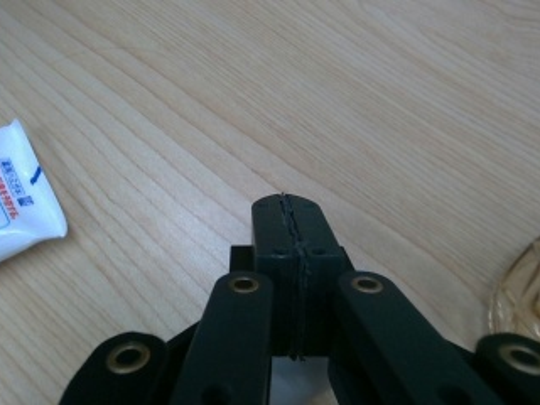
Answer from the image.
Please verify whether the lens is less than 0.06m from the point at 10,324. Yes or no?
No

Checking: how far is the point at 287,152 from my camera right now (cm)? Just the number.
14.6

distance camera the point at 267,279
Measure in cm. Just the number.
7.3

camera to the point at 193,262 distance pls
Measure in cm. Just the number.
12.5

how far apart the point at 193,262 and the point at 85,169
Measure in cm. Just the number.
6.2

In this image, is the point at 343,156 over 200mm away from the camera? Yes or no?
No

